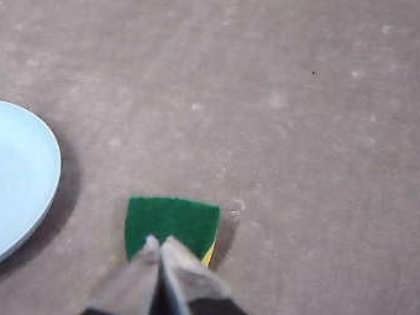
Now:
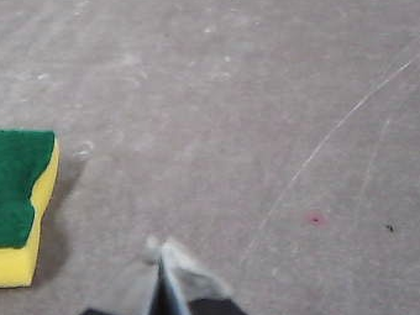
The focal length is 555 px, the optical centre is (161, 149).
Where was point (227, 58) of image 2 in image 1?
[373, 118]
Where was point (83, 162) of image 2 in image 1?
[235, 224]
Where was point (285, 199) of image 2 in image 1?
[417, 310]
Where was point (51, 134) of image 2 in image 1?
[216, 209]
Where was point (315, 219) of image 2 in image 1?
out of view
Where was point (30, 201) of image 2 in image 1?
hidden
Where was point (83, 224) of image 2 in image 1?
[238, 296]
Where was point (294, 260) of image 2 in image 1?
out of view
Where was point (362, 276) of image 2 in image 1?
out of view
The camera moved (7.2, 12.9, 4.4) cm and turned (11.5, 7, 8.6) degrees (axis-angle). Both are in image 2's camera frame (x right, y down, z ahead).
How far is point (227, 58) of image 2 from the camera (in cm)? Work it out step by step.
Match in image 1: (373, 118)
Lens distortion: small
Corrected for the turn = (373, 118) rotated by (-11.5, -7, -8.6) degrees = (301, 203)
Disparity in y = 203 − 58 = 145 px
Pixels from centre = 203 − 149 = 54 px
Depth = (focal length × move down − pixels from centre × move ahead) ÷ disparity = (555 × 12.9 − 54 × 4.4) ÷ 145 = (7159.5 − 237.6) ÷ 145 = 6921.9 ÷ 145 = 47.7 cm
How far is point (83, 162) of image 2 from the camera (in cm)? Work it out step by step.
Match in image 1: (235, 224)
Lens distortion: small
Corrected for the turn = (235, 224) rotated by (-11.5, -7, -8.6) degrees = (188, 333)
Disparity in y = 333 − 162 = 171 px
Pixels from centre = 333 − 149 = 184 px
Depth = (focal length × move down − pixels from centre × move ahead) ÷ disparity = (555 × 12.9 − 184 × 4.4) ÷ 171 = (7159.5 − 809.6) ÷ 171 = 6349.9 ÷ 171 = 37.1 cm
